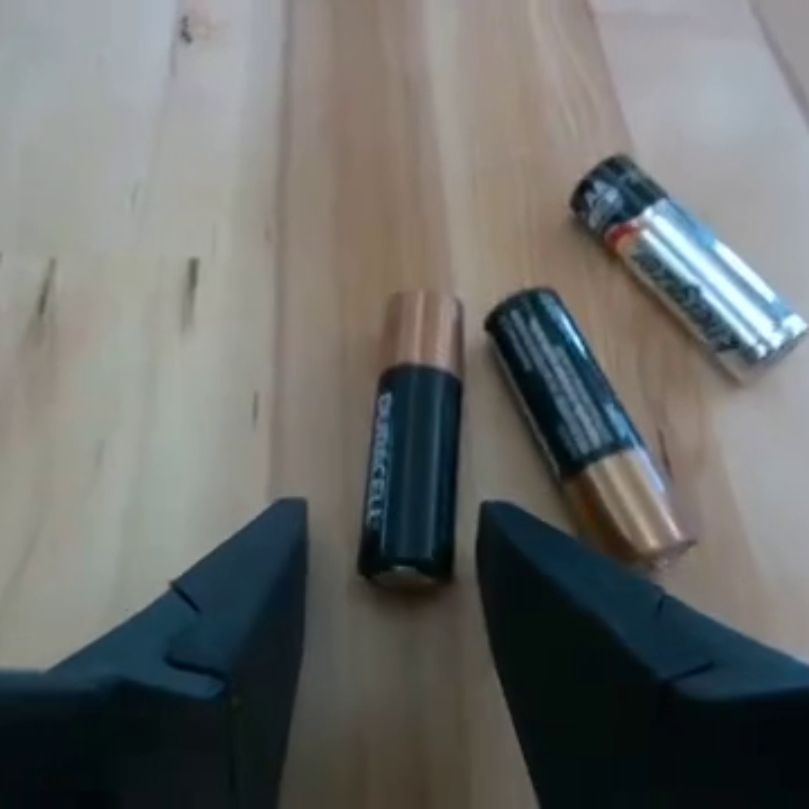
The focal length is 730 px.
Q: If your gaze crosses the photo side to side and lands on the black-and-copper battery located at (410,441) earlier than the black-and-silver battery located at (693,261), which edge is it heading toward, left or right?
A: right
Q: Is 'go left' good advice for getting the gripper to the black-and-silver battery located at (693,261), judging by the camera view?
A: no
